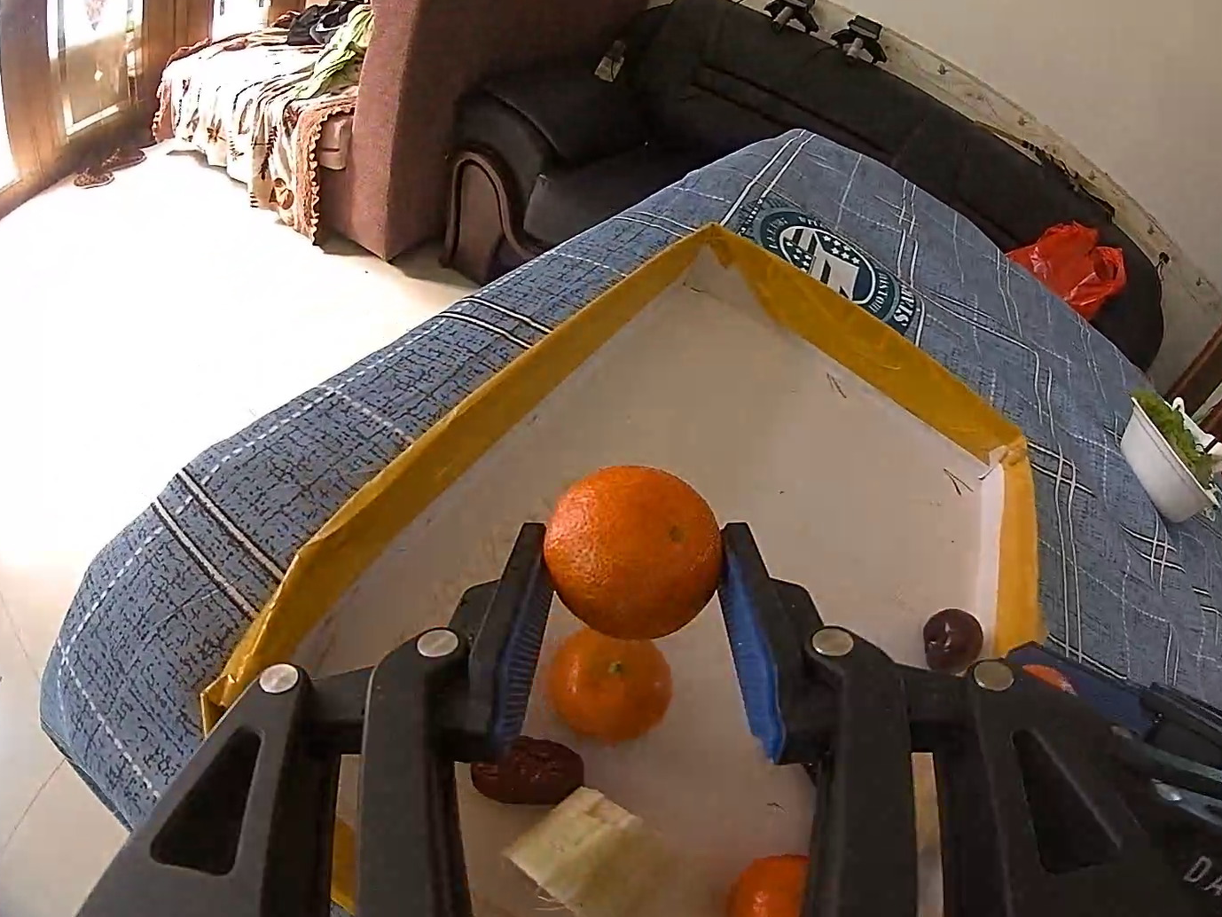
1. Do you think the orange at pixel (631, 536) is too wide for the gripper fingers if they open to 0.06 m?
a: No b: Yes
a
2. Keeping the camera still, which direction would the red bag at pixel (1084, 272) have to move to be centred left-to-right in the image? Select left or right.
a: left b: right
a
3. where is the pale slice at pixel (592, 857) relative to the orange at pixel (631, 536) in camera left/right, up/down, forward/back terms?
a: 0.009 m to the left; 0.080 m up; 0.008 m back b: 0.009 m to the left; 0.080 m down; 0.008 m back
b
4. The pale slice is the goal; which way does the red bag at pixel (1084, 272) move relative to the camera: farther or closer?
a: closer b: farther
a
5. From the red bag at pixel (1084, 272), is the pale slice down or up in the frame?
a: down b: up
a
